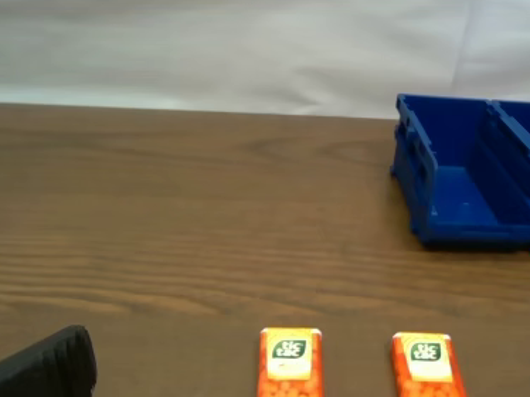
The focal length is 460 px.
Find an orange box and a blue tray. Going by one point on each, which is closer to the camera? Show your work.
Orange box: pixel (289, 392), depth ≈ 26.0 cm
Blue tray: pixel (522, 173), depth ≈ 38.7 cm
Compare the depths: 26.0 < 38.7
Closer: orange box
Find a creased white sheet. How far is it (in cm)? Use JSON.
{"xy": [267, 23], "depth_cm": 53.1}
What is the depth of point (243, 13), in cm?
52.5
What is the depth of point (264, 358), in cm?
27.7
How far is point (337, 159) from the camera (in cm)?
51.5
